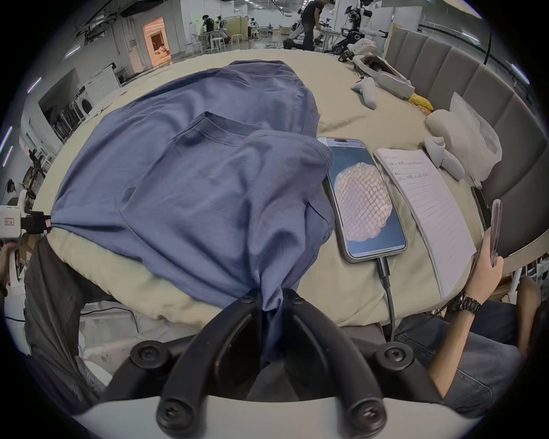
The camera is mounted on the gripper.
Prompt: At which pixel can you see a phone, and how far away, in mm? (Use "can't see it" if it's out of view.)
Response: [365, 196], 146 mm

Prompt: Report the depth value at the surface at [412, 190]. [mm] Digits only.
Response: 160

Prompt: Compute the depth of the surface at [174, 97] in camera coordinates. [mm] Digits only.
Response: 227

